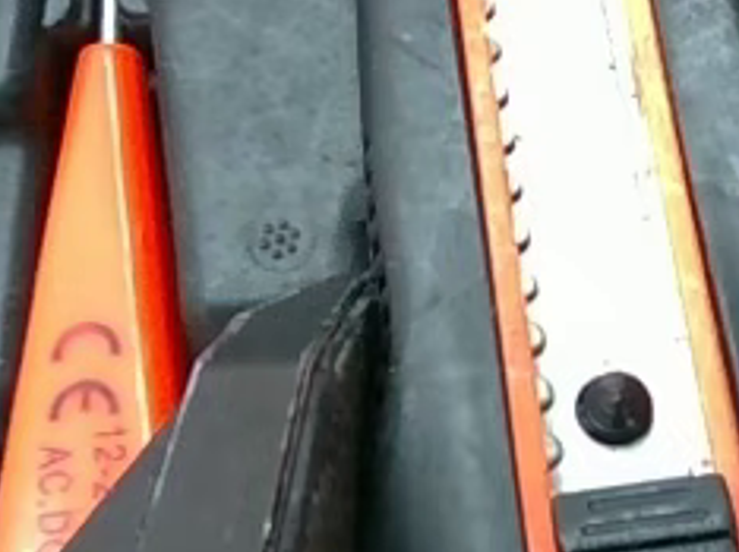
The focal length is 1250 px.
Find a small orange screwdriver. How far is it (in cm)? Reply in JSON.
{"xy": [102, 358], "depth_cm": 9.7}
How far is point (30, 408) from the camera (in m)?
0.095
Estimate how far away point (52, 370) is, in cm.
9.6
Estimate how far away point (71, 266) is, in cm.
10.0
